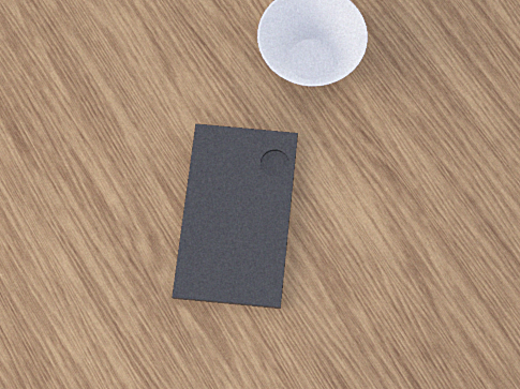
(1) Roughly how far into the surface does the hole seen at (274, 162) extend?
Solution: 0.4 cm.
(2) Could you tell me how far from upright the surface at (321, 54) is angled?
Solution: 90 degrees.
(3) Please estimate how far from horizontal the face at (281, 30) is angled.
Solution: 58 degrees.
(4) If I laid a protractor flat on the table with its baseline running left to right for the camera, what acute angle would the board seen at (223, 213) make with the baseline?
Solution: 84 degrees.
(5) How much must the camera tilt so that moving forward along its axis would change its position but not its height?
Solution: 72 degrees.
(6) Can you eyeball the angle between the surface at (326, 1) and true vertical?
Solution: 29 degrees.
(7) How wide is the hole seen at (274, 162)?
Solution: 2.6 cm.
